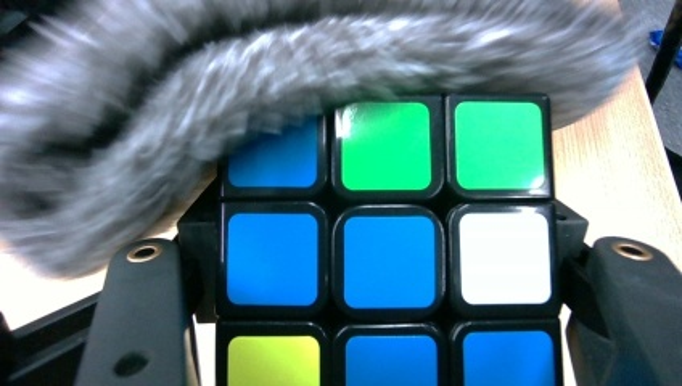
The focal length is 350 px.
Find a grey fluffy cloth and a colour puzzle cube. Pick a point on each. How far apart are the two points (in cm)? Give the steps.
Grey fluffy cloth: pixel (341, 52), depth ≈ 7.8 cm
Colour puzzle cube: pixel (390, 266), depth ≈ 7.2 cm
Gap in the image plane ≈ 4.8 cm
Depth gap = 7.8 − 7.2 = 0.6 cm
Distance = √(gap in the image plane² + depth gap²) = √(4.8² + 0.6²) = 4.8 cm
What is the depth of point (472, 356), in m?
0.070
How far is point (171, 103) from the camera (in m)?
0.085
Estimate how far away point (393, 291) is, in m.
0.072
